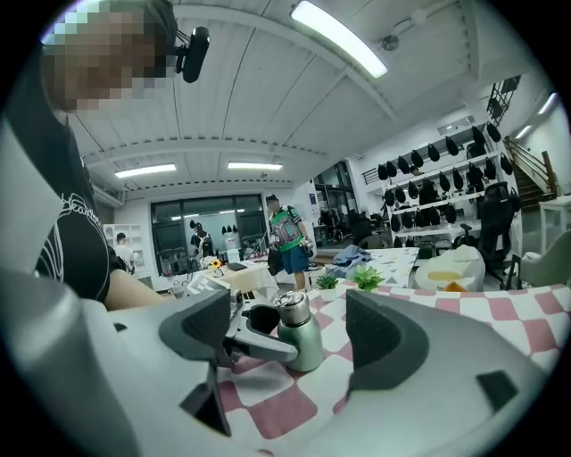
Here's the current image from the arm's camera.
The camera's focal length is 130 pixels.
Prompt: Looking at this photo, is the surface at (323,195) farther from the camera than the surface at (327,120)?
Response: Yes.

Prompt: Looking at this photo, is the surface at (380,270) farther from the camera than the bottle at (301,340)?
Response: Yes.

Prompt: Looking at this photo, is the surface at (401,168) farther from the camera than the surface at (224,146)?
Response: No.

